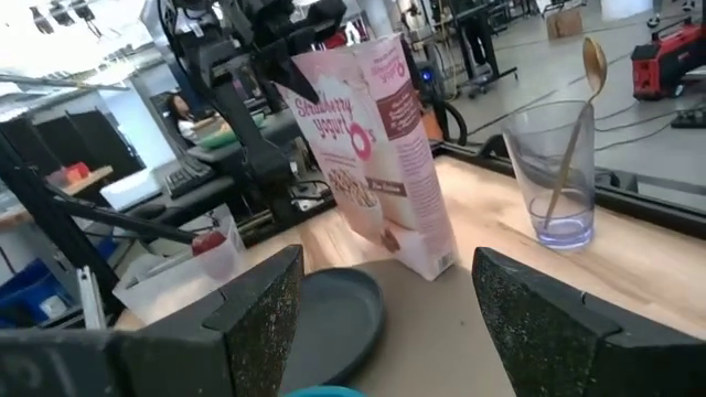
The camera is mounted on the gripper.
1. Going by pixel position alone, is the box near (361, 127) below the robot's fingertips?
No.
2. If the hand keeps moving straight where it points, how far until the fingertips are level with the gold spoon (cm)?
The forward distance from the fingertips along the gripper's axis to the gold spoon is 25 cm.
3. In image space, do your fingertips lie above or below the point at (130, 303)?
The fingertips appear above the point at (130, 303) in the camera image.
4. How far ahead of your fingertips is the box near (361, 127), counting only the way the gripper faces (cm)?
For the fingertips to be even with the box near (361, 127), the arm must advance 29 cm.
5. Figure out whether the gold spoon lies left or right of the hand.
With the gripper as reference, the gold spoon sits to the right.
